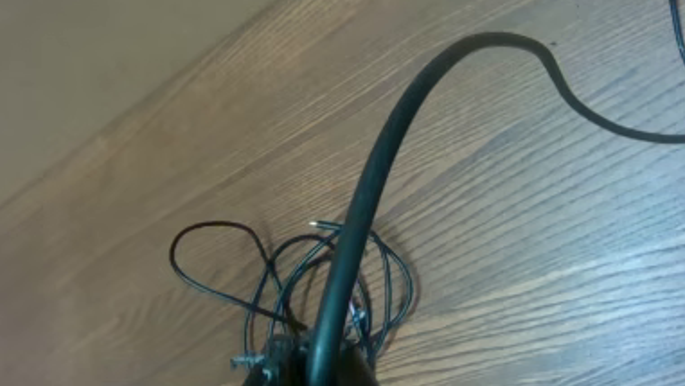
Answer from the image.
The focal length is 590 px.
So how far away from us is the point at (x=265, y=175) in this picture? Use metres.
0.626 meters

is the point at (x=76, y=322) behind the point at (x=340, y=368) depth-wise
yes

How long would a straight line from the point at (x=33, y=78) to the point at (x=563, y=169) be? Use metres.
0.582 meters

